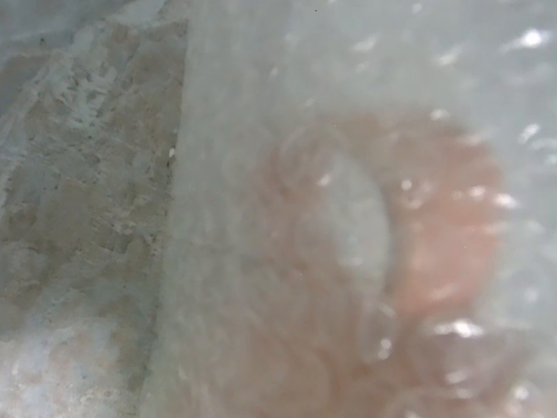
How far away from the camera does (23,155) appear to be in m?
0.119

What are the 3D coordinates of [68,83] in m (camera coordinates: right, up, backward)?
(-0.059, 0.033, -0.124)

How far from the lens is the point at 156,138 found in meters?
0.136

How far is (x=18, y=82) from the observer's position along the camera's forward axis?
118mm

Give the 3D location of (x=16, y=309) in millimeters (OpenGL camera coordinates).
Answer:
(-75, -27, -119)

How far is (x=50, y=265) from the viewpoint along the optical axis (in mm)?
123

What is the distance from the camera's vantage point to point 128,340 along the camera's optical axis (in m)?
0.134

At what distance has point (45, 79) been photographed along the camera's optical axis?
0.397 ft

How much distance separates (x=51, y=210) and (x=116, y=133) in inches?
1.12

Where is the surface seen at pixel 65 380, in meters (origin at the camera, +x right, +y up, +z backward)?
(-0.064, -0.048, -0.125)

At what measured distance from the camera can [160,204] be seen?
0.448ft

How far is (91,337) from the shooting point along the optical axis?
0.423 ft

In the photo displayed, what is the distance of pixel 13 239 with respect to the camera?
118 mm
